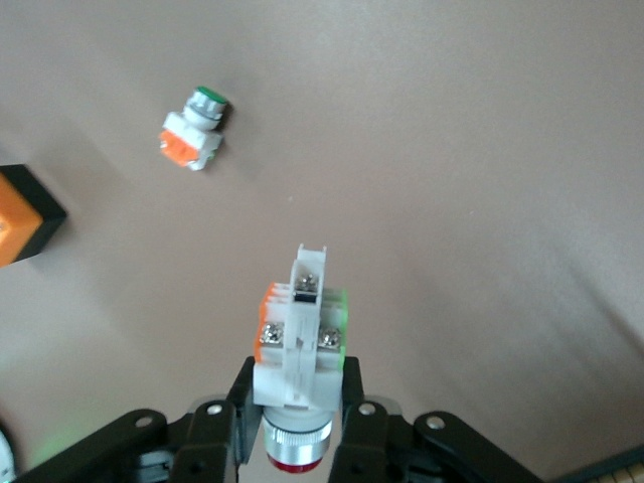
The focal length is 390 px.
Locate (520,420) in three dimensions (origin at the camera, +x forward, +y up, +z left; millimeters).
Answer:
(349, -157, -177)

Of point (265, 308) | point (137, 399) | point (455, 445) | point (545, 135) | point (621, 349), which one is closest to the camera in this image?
point (455, 445)

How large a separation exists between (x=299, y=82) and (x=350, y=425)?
27.1 centimetres

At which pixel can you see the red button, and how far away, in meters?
[300,346], 0.126 meters

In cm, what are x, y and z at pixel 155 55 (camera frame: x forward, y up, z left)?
(33.1, 16.3, 14.5)

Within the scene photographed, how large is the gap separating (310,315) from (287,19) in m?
0.264

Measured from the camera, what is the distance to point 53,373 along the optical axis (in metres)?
0.477

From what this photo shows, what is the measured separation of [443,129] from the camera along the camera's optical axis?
0.296 m

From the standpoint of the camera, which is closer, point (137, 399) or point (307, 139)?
point (307, 139)

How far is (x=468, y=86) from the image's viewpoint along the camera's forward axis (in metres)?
0.283

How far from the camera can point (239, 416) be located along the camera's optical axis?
0.123m

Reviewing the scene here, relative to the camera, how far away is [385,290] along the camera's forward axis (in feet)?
1.127

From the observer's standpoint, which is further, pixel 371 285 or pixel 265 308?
pixel 371 285

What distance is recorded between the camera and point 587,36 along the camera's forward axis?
0.259 m

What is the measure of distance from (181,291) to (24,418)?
333 millimetres

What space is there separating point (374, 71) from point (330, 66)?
3.5 cm

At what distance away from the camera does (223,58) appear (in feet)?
1.045

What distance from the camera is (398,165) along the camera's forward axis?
1.019 feet
